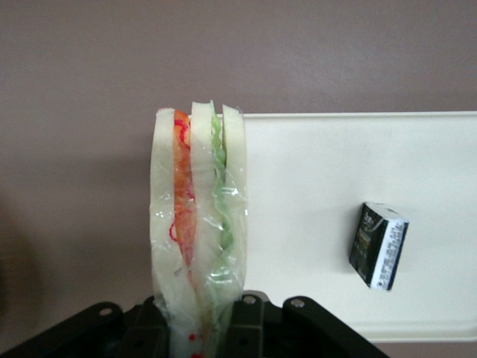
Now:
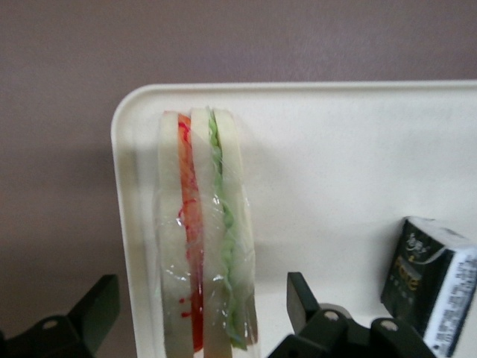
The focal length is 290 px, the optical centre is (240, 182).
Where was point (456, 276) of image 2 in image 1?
[390, 236]
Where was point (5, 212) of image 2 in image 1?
[81, 203]
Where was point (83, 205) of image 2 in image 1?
[138, 197]
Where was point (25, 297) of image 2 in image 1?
[93, 266]
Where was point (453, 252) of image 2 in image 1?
[387, 221]
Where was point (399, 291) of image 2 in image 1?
[359, 251]
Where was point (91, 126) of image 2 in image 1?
[146, 142]
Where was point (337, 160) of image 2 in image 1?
[317, 164]
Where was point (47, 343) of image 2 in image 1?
on the gripper
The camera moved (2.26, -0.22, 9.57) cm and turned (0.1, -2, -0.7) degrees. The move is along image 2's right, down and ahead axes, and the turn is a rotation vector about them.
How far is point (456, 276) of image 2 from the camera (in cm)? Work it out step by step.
In image 1: (390, 236)
Lens distortion: small
With the camera's turn undone = (390, 236) rotated by (-0.1, 2, 0.7) degrees = (402, 239)
Shift in x = 402 − 456 = -54 px
Pixels from centre = 402 − 240 = 162 px
Depth = (focal length × move right − pixels from centre × move ahead) ÷ shift = (290 × 2.26 − 162 × 9.57) ÷ (-54) = (655.4 − 1550.34) ÷ (-54) = -894.94 ÷ (-54) = 16.6 cm
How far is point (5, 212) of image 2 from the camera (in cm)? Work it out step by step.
In image 1: (81, 203)
Lens distortion: small
With the camera's turn undone = (81, 203) rotated by (-0.1, 2, 0.7) degrees = (94, 201)
Shift in x = 94 − 5 = 89 px
Pixels from centre = 94 − 240 = -146 px
Depth = (focal length × move right − pixels from centre × move ahead) ÷ shift = (290 × 2.26 − (-146) × 9.57) ÷ 89 = (655.4 − (-1397.22)) ÷ 89 = 2052.62 ÷ 89 = 23.1 cm
